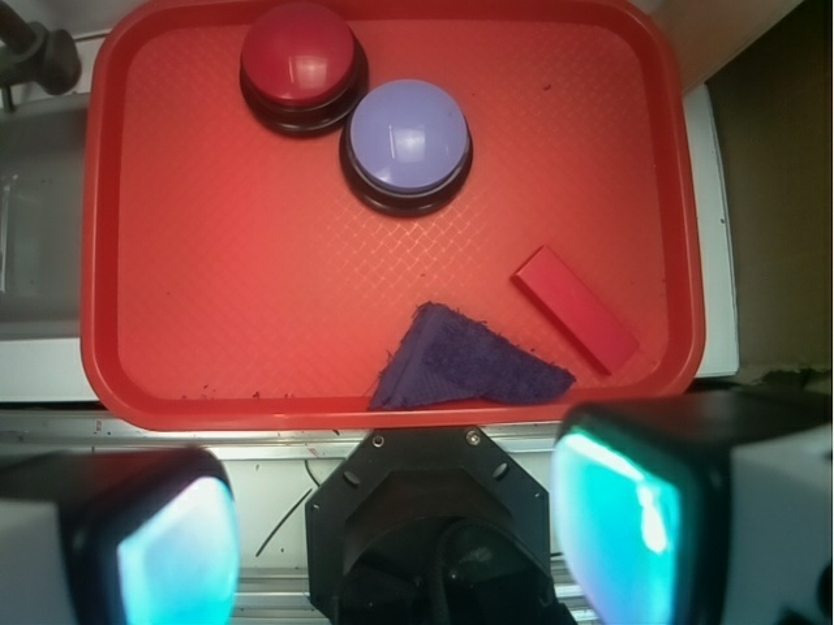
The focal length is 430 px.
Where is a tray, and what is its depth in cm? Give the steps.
Position in the image: (233, 326)
Endpoints: (85, 215), (695, 215)
Size in the image = 695 − 85 = 610 px
True size ≈ 41.4 cm
Distance = focal length × true size ÷ size in the image = 430 × 41.4 ÷ 610 = 29.2 cm
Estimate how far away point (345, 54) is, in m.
0.265
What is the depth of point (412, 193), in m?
0.267
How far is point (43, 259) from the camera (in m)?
0.302
